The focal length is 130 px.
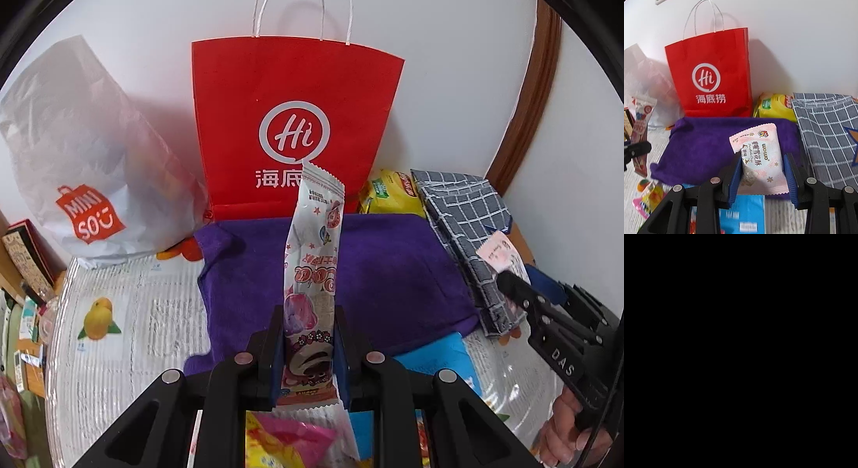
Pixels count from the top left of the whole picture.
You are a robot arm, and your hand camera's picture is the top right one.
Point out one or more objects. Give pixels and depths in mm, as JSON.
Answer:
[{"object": "blue pack", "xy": [744, 217], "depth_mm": 148}, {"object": "folded grey checked cloth", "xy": [834, 135], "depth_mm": 276}, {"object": "small pink snack packet", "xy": [761, 154], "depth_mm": 113}]

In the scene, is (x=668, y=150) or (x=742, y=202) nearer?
(x=742, y=202)

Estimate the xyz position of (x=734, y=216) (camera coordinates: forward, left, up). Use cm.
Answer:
(15.0, 1.8, -14.7)

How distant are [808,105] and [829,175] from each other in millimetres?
227

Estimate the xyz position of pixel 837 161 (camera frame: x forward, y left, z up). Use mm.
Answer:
(220, -215, -101)

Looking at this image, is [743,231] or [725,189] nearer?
[725,189]

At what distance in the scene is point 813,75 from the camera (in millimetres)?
381

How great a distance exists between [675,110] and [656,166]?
21.4cm

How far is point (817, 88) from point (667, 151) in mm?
526

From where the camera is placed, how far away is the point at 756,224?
0.451ft

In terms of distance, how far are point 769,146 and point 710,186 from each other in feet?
0.225

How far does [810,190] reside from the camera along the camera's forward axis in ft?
0.188

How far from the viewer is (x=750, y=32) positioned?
338mm

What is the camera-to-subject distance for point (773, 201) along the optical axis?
208 millimetres

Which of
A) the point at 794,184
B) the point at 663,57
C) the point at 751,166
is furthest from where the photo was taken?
the point at 663,57

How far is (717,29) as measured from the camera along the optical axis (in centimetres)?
34.0

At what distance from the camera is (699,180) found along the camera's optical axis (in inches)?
10.18

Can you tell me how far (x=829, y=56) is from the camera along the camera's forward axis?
32.5 cm
